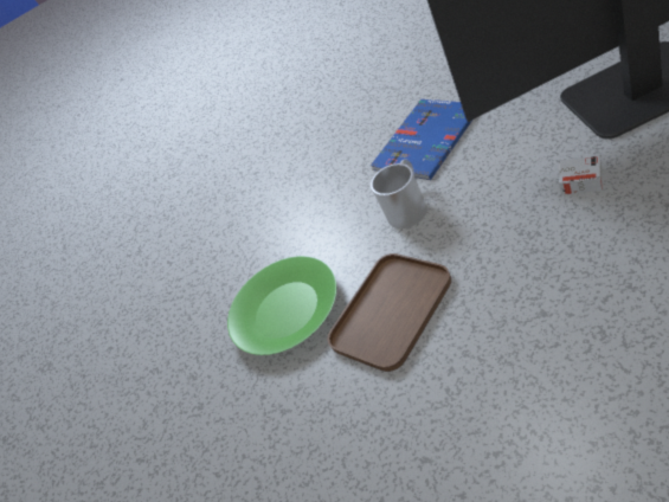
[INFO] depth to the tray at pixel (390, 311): 1000 mm.
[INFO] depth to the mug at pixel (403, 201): 1069 mm.
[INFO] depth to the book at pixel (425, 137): 1234 mm.
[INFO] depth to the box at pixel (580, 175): 992 mm.
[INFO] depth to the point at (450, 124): 1230 mm.
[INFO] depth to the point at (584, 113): 1107 mm.
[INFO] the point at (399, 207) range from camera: 1077 mm.
